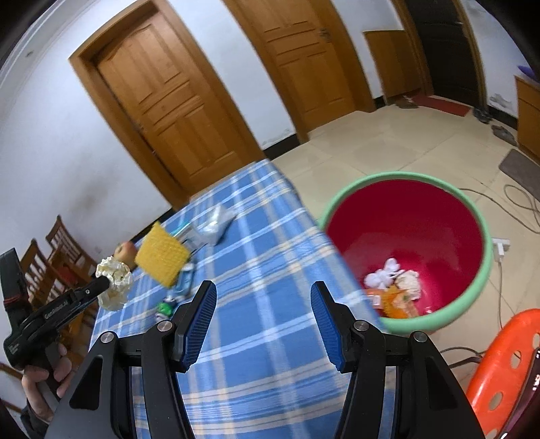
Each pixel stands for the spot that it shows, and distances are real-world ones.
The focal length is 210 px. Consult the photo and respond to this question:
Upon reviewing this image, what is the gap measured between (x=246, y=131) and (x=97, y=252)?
2087 mm

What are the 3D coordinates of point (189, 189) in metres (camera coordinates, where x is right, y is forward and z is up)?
(-0.807, 2.074, 0.438)

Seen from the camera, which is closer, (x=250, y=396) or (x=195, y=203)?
(x=250, y=396)

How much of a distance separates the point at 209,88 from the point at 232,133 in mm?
490

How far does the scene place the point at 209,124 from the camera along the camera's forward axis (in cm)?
169.8

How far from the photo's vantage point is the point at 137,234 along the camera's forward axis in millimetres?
1882

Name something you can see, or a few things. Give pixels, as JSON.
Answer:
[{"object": "orange stool", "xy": [500, 355]}]

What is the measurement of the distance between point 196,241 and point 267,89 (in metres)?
1.63

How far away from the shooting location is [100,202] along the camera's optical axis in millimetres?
1544

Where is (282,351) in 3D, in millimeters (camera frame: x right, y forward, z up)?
(15, 171, -111)

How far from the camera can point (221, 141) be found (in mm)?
1825

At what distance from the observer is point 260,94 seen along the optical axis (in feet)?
4.78

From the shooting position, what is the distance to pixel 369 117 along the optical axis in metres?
1.67

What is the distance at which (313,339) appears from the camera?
0.544 ft

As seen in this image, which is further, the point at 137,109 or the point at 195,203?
the point at 137,109

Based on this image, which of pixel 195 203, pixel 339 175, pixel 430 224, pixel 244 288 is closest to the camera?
pixel 244 288

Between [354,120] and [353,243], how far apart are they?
1.92 metres

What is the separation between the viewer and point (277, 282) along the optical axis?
23.0cm
